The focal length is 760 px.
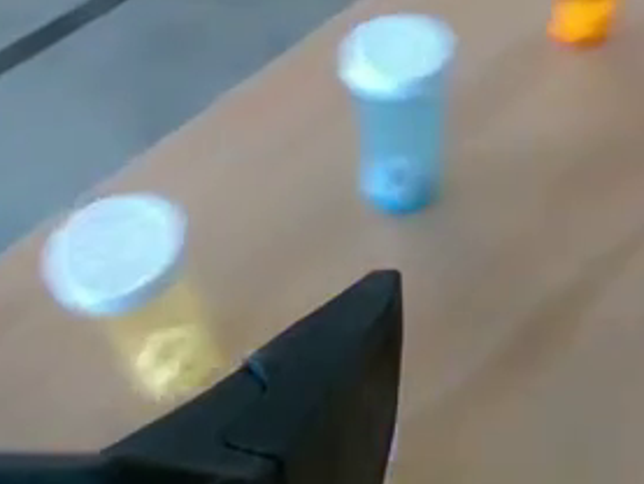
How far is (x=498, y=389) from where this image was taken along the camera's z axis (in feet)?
0.685

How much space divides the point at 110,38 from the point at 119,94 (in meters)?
0.186

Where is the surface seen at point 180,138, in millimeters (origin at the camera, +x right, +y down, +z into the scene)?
(-47, -36, 272)

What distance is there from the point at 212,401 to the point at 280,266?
167mm

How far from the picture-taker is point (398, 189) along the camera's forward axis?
23.4 cm

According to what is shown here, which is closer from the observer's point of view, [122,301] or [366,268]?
[122,301]

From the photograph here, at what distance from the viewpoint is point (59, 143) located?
5.300 ft

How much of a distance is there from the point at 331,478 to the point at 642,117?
226 millimetres

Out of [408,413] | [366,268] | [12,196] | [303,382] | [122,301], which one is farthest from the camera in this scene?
[12,196]

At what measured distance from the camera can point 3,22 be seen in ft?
6.045

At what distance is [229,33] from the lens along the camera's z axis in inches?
68.77

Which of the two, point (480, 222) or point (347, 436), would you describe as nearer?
point (347, 436)

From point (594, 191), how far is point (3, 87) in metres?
1.685

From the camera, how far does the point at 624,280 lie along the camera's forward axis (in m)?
0.221

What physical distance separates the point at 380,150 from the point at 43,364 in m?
0.110

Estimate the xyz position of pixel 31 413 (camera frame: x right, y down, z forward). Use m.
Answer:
(-0.074, 0.044, 0.221)

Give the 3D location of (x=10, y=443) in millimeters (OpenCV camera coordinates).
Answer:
(-78, 51, 218)

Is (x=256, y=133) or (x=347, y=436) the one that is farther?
(x=256, y=133)

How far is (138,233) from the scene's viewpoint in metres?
0.177

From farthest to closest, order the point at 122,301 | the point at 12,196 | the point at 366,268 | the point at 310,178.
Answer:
the point at 12,196 > the point at 310,178 > the point at 366,268 > the point at 122,301

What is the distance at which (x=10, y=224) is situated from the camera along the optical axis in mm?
1512

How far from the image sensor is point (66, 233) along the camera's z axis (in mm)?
178

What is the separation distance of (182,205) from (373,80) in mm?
88
